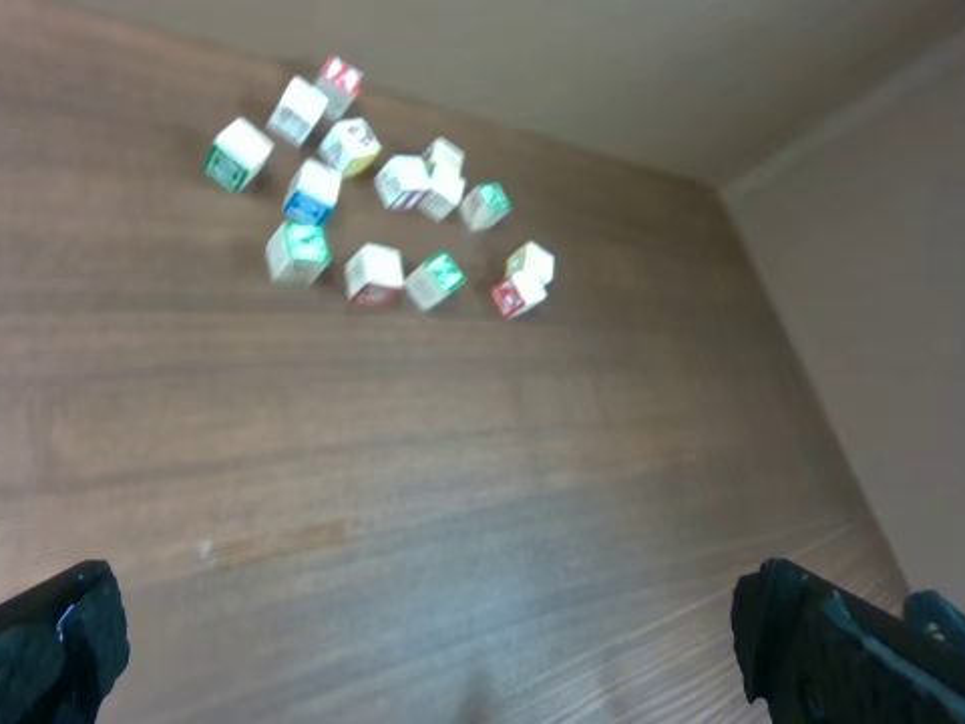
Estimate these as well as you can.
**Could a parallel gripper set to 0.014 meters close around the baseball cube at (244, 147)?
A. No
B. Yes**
A

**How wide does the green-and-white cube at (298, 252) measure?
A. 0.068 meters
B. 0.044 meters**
B

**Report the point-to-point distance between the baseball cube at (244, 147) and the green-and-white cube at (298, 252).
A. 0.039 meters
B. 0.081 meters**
B

